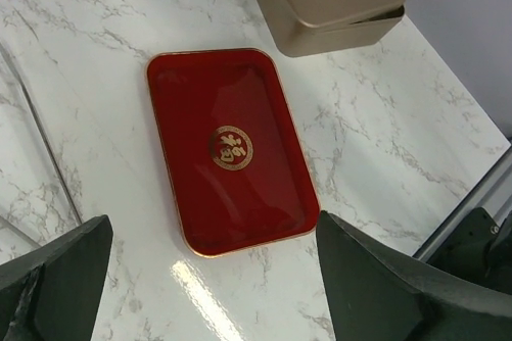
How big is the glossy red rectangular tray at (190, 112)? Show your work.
Actual size ≈ 23.9 cm
Opposite edges: (208, 50), (257, 245)
Apparent size = sqrt((257 - 208)^2 + (245 - 50)^2) = 201 px
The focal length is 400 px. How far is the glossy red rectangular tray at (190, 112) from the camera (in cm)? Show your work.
Distance from the camera = focal length * actual size / apparent size = 400 * 23.9 / 201 = 47.6 cm
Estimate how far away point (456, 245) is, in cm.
50.5
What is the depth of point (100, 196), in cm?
41.4
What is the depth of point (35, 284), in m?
0.087
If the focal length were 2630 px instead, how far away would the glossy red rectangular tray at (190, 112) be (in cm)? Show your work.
Distance from the camera = focal length * actual size / apparent size = 2630 * 23.9 / 201 = 312.7 cm
